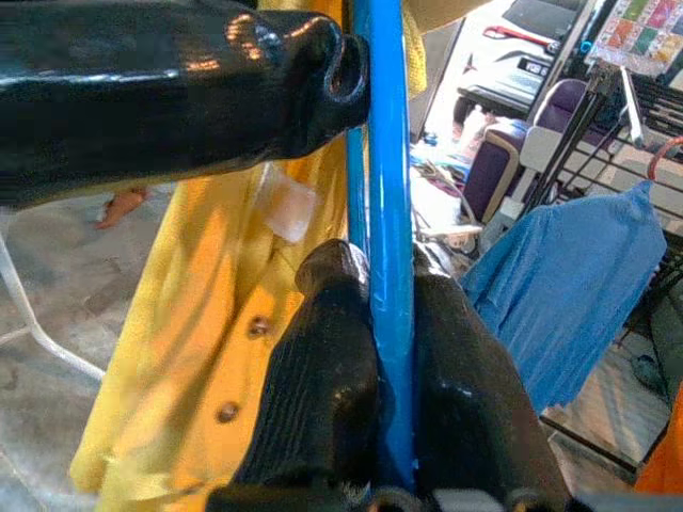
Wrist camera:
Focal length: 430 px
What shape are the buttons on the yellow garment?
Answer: Round
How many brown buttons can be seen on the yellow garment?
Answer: Two
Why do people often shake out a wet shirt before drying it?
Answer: Shaking it out helps remove wrinkles so it dries smoother.
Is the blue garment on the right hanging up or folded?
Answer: Hanging up
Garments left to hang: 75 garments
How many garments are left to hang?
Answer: There are 75 garments left to hang.
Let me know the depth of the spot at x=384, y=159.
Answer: about 7 cm
